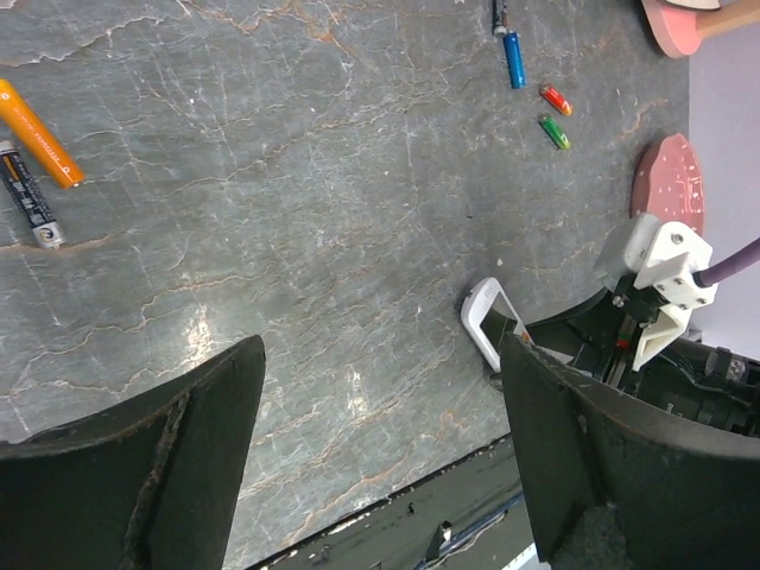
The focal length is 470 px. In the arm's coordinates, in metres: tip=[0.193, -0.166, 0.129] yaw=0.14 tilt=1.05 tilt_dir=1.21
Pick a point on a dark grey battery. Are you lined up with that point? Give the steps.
Dark grey battery: at (19, 183)
Where the gripper would land, going straight down: (231, 322)
Gap right in the picture: about -0.088 m
Gap up in the picture: about 0.059 m
Picture right, in the arm's axes = (cos(yaw), sin(yaw)) = (cos(0.14), sin(0.14)) = (0.990, 0.140)
Picture up, in the arm's axes = (-sin(yaw), cos(yaw)) = (-0.140, 0.990)
Move = gap right * picture right + gap up * picture up = -0.088 * (0.990, 0.140) + 0.059 * (-0.140, 0.990) = (-0.095, 0.046) m
Target = tip + move = (0.193, -0.166) + (-0.095, 0.046) = (0.098, -0.120) m
Length of the move = sqrt((-0.095)^2 + 0.046^2) = 0.106 m
Lined up (within 0.02 m)? 0.106 >= 0.02, so no
